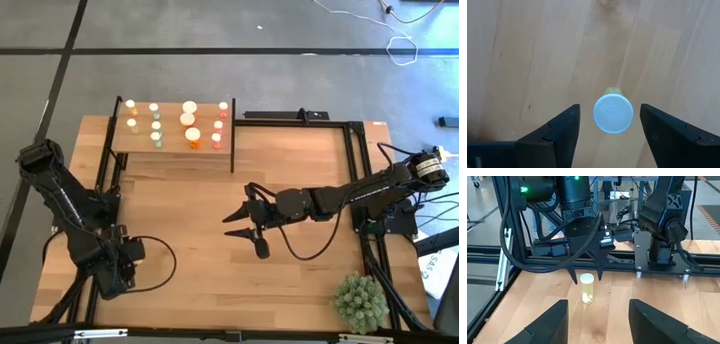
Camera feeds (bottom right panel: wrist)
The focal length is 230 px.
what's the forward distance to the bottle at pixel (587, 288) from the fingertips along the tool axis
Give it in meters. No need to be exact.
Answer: The remaining forward travel before the fingers are even with the bottle at pixel (587, 288) is 0.32 m.
